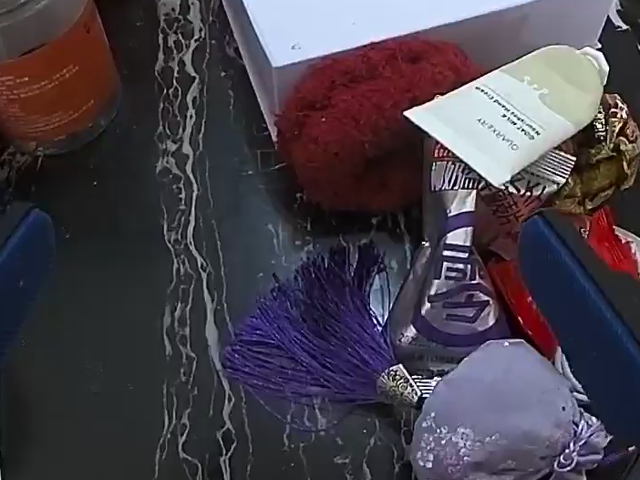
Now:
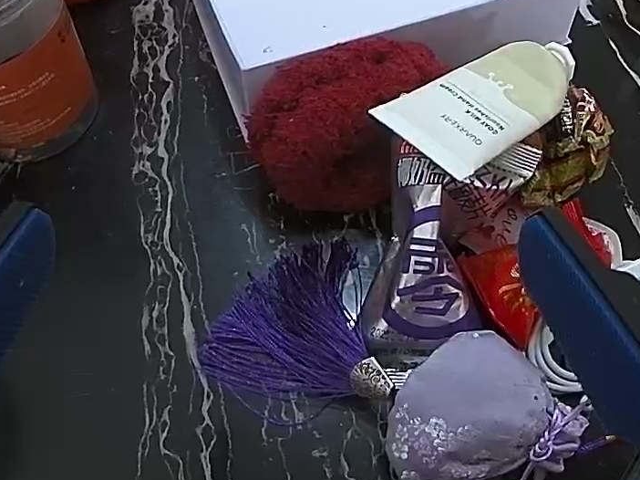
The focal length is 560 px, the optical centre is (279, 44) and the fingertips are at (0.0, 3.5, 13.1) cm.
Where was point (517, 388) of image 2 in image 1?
[544, 397]
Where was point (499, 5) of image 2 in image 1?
[532, 8]
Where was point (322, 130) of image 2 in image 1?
[354, 131]
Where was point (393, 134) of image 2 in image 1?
[427, 137]
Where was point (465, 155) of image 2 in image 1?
[500, 160]
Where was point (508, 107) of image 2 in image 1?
[543, 111]
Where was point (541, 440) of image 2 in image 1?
[566, 451]
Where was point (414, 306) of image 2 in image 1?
[444, 313]
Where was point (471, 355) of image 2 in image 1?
[500, 364]
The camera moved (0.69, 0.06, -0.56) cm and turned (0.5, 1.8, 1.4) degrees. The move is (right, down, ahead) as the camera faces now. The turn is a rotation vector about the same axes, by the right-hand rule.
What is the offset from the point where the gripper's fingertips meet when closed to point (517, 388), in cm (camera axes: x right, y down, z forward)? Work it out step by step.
Match in image 1: (544, 397)
Lens distortion: too large to triangulate
Depth by eye ~ 15.7 cm
Right of the camera ~ 8.4 cm
Down from the camera ~ 12.1 cm
From the fingertips = (right, down, depth) - fingertips = (8.4, 12.1, 15.7) - (0.0, 3.5, 13.1) = (8.4, 8.6, 2.6) cm
Between the fingers? no
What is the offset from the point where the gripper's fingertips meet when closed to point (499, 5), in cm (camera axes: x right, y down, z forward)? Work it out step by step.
Match in image 1: (532, 8)
Lens distortion: too large to triangulate
Depth by eye ~ 28.8 cm
Right of the camera ~ 11.9 cm
Down from the camera ~ -2.1 cm
From the fingertips = (right, down, depth) - fingertips = (11.9, -2.1, 28.8) - (0.0, 3.5, 13.1) = (11.9, -5.6, 15.7) cm
Between the fingers? no
